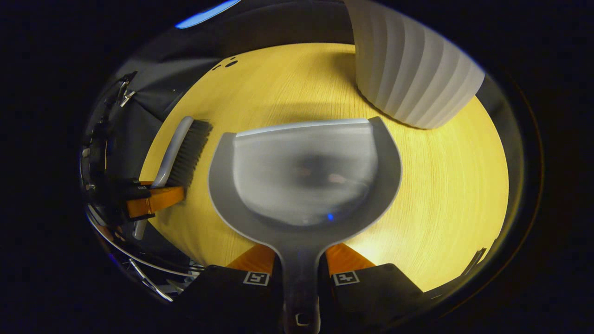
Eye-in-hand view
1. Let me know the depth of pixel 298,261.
91mm
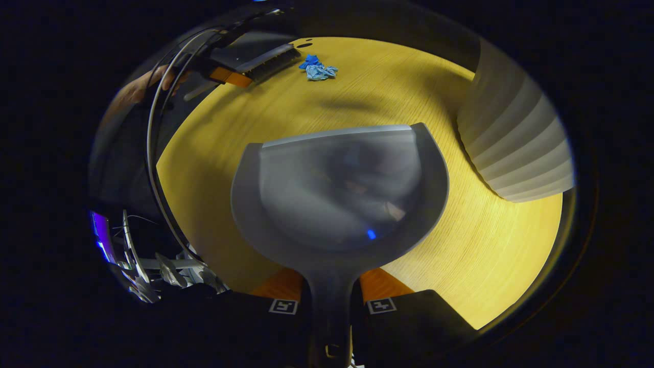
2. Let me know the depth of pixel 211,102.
288mm
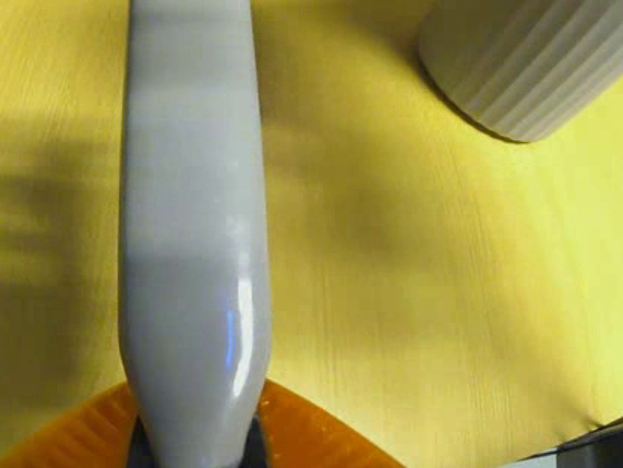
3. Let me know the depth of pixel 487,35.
344mm
